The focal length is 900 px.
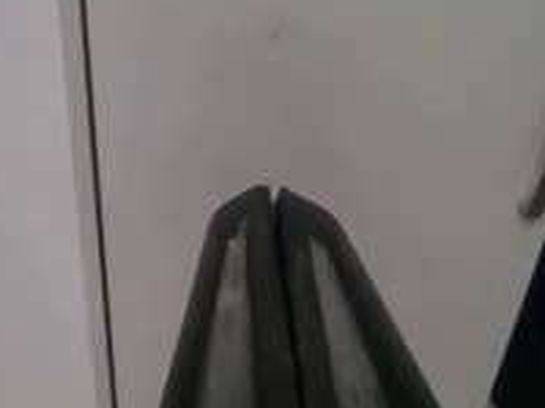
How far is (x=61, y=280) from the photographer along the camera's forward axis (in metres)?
0.916

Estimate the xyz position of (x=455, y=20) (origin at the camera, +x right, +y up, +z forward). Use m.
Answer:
(0.086, 0.087, 0.443)

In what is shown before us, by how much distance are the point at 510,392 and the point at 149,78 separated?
48.9cm

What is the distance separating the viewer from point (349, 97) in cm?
46.1

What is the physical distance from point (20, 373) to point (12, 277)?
15.1cm

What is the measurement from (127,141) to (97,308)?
0.368ft

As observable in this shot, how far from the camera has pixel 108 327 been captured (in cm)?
53.4

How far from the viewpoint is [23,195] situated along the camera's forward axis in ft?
2.780

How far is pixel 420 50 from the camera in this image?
17.72 inches

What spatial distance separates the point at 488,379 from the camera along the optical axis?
0.625 meters

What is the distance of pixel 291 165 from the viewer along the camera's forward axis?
48.2 cm

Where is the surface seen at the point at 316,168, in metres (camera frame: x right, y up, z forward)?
(0.022, 0.018, 0.486)

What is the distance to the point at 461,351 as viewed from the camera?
605mm

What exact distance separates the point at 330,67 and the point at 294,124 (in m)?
0.037

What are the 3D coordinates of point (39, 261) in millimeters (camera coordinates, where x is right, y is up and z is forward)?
(-238, -59, 899)

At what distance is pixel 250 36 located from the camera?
0.431 m
